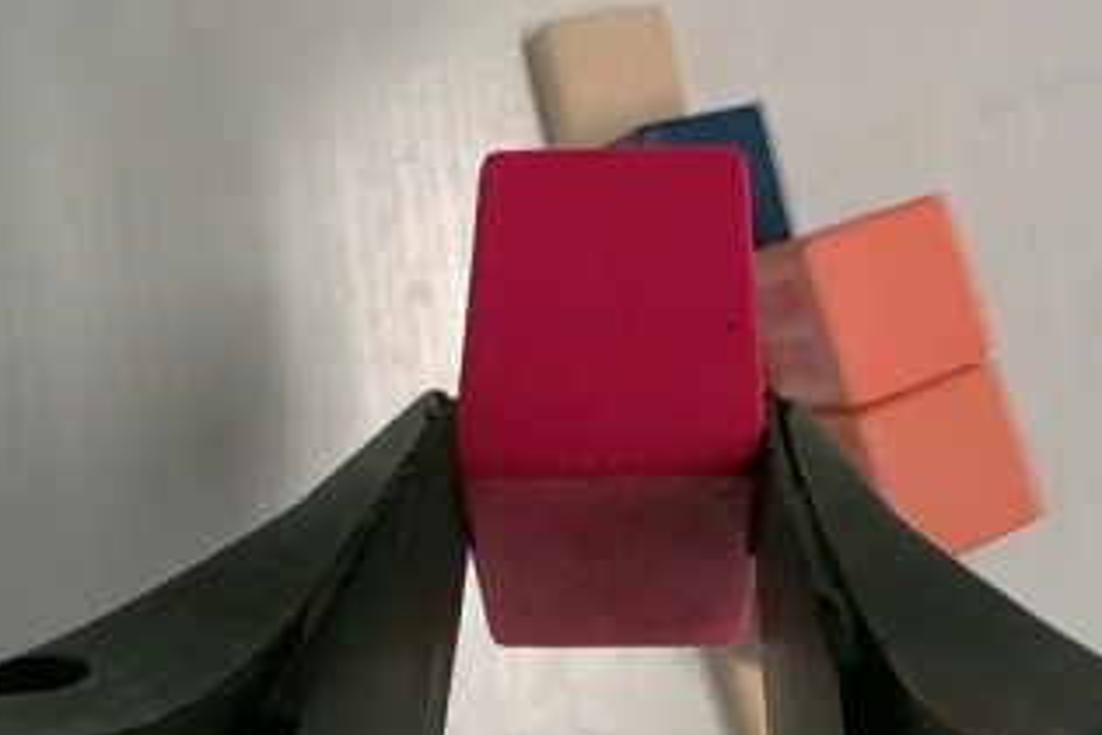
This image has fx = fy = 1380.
Query: Where would you grab the tower, its left or right side, to pull it out toward the nearest side edge of the image?
Options: left | right
Result: right
Query: Compared with the spot now at the image centre, does the tower slip out of the picture earlier or later when the camera turns left?
Options: earlier | later
Result: earlier
Query: Were the two exactly the same model, which would appear tinier in this gripper's view, the tower or the block at 610,330?
Options: the tower | the block
Result: the tower
